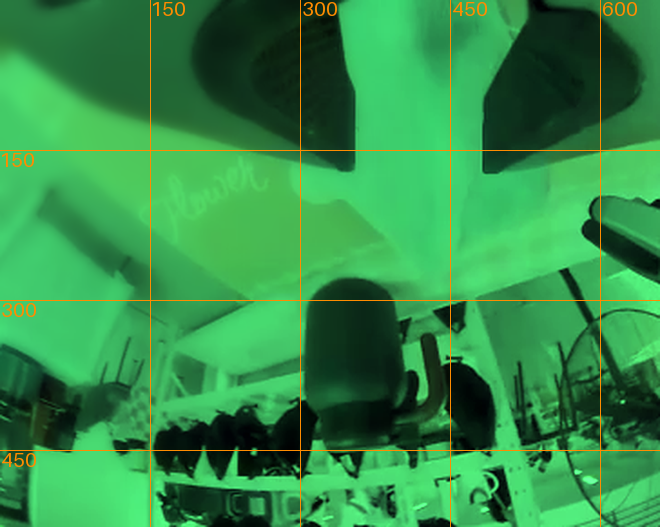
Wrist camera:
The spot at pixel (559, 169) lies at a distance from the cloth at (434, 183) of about 14.7 centimetres.
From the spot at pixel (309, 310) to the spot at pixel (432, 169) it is 25.1 centimetres.
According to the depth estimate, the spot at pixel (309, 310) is 39.5 centimetres from the camera.
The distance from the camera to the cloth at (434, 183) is 26.2 centimetres.
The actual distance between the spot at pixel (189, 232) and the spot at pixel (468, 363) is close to 75.0 centimetres.
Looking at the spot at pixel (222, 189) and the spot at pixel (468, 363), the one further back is the spot at pixel (468, 363).
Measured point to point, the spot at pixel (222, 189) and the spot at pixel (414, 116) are 20.1 centimetres apart.
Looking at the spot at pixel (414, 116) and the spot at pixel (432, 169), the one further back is the spot at pixel (432, 169).
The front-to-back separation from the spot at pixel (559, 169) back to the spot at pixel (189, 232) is 11.3 centimetres.
